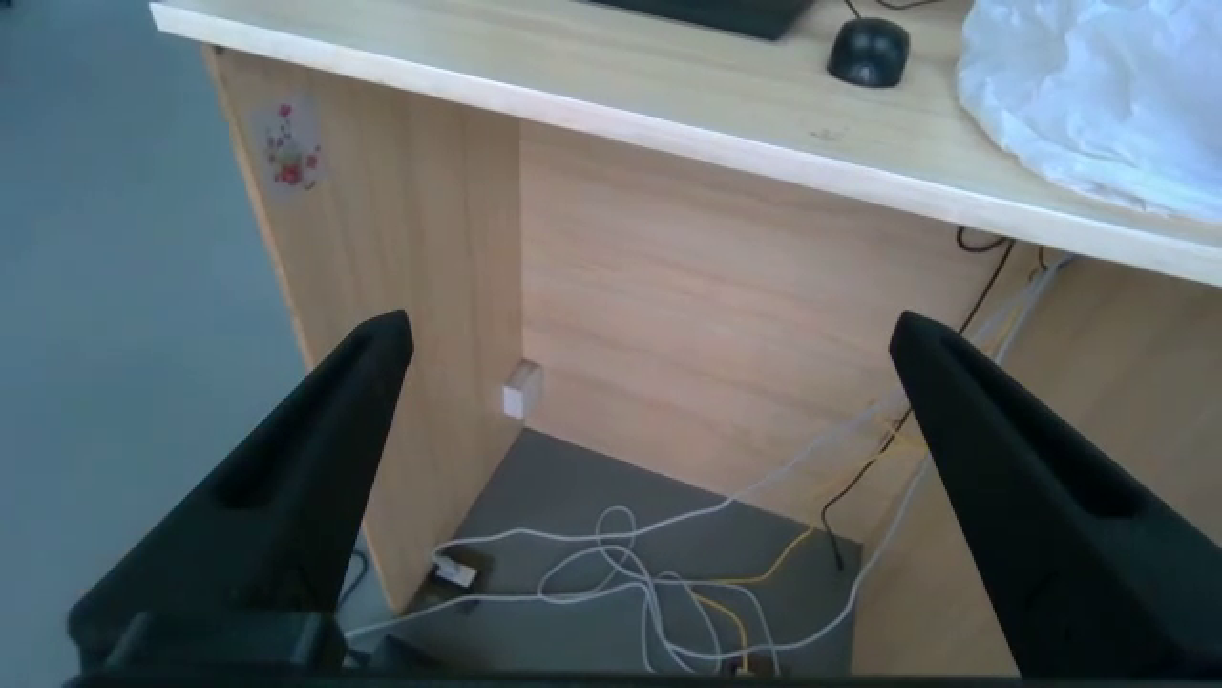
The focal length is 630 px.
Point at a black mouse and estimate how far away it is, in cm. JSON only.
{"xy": [867, 60], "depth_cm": 42.9}
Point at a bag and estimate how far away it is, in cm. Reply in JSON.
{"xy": [1089, 73], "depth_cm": 35.2}
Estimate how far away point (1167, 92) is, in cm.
31.6
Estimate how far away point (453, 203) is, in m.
0.790
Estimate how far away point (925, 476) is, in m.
0.973
